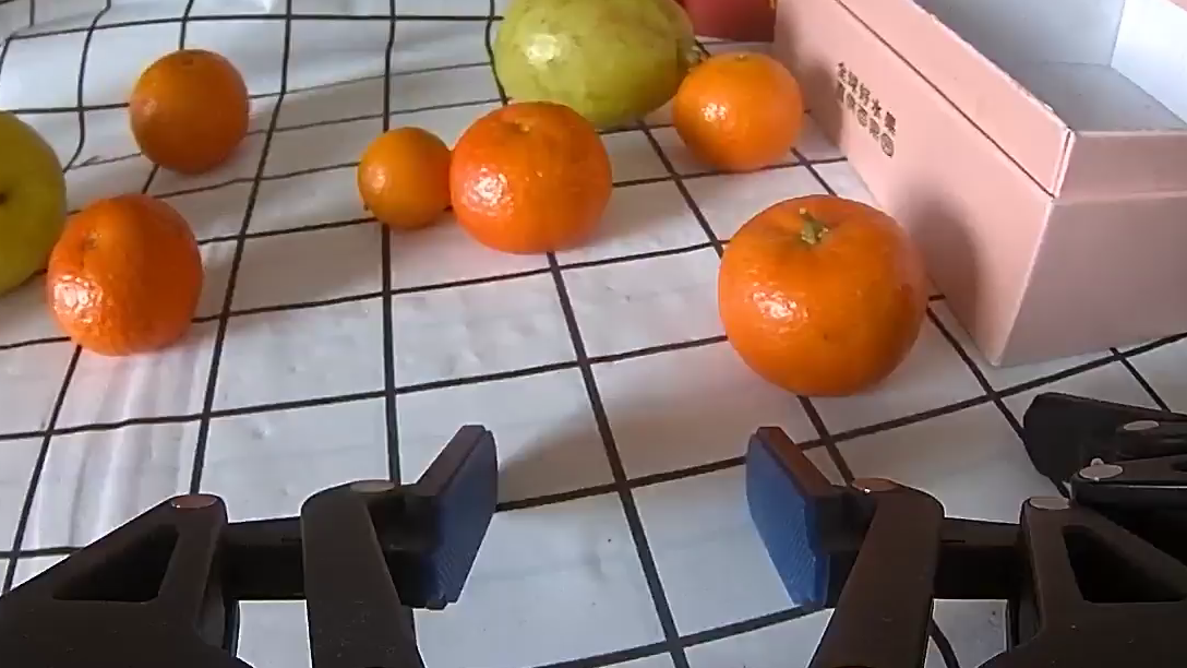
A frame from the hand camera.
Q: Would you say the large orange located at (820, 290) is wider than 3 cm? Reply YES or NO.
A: YES
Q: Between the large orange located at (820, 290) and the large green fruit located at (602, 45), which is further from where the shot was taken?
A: The large green fruit
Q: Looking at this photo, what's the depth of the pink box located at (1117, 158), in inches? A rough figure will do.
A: 6 in
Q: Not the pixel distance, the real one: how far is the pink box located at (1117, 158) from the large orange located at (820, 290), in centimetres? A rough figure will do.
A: 8 cm
